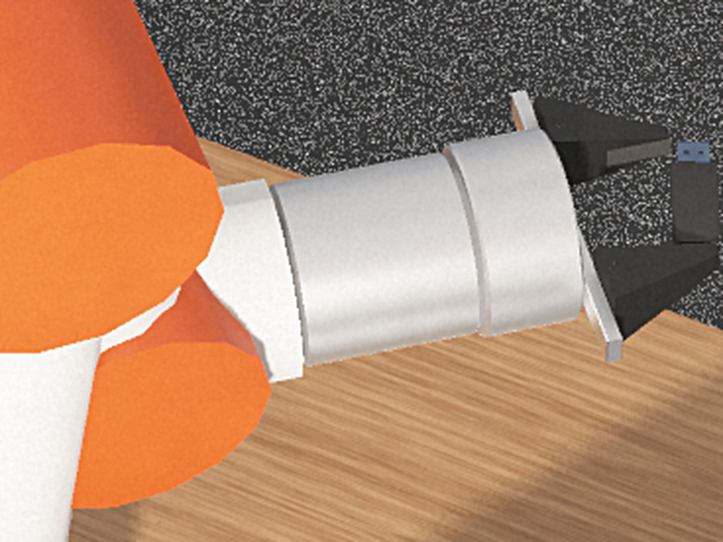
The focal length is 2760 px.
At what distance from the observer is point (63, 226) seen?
0.816 metres

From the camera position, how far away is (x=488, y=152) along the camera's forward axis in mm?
1013

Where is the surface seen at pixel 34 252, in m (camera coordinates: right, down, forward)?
(-0.098, -0.006, 0.821)

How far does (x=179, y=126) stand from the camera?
32.44 inches

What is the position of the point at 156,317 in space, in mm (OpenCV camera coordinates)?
(-71, 16, 954)

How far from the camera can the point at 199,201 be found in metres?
0.832

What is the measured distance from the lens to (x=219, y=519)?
133.3cm

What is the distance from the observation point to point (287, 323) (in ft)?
3.245

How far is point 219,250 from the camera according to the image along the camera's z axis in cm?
98.5

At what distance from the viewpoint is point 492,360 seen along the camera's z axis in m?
1.402

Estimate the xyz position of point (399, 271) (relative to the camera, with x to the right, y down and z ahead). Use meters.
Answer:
(0.014, 0.000, 0.995)

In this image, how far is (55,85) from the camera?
80.4 centimetres
